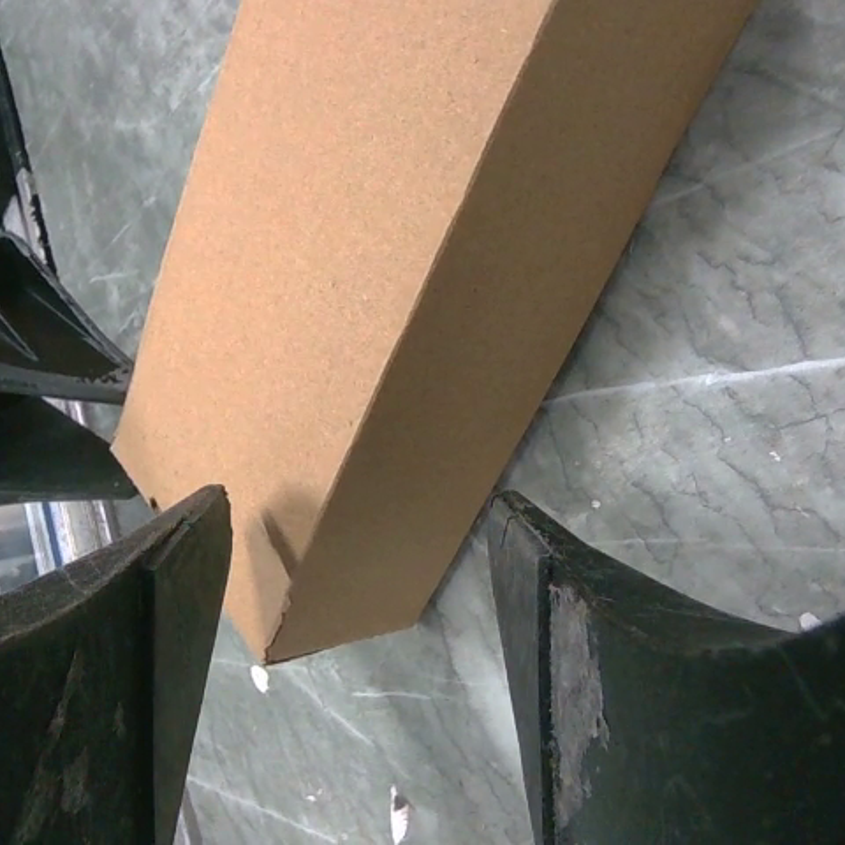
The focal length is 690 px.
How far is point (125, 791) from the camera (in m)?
0.086
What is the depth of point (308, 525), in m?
0.146
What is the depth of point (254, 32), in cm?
15.8
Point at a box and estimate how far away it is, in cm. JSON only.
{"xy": [426, 175], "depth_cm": 12.4}
